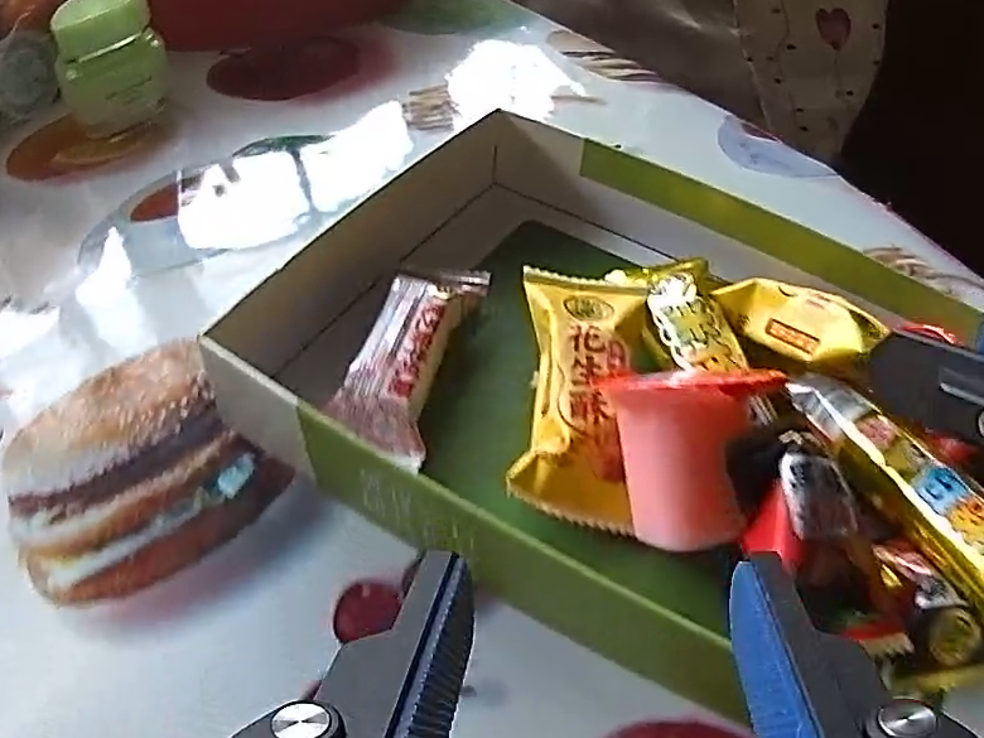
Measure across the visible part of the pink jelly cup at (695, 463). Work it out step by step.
Real span ~ 4.4 cm
Edges: (691, 370), (700, 550)
Span in pixels = sqrt((700 - 691)**2 + (550 - 370)**2) = 180 px
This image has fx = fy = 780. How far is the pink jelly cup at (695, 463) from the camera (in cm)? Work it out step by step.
Depth = focal length * real span / span in pixels = 780 * 4.4 / 180 = 19.1 cm
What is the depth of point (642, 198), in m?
0.268
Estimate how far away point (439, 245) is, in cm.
26.6
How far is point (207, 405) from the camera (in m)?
0.212
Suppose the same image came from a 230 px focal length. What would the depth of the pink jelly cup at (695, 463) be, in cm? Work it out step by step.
Depth = focal length * real span / span in pixels = 230 * 4.4 / 180 = 5.6 cm
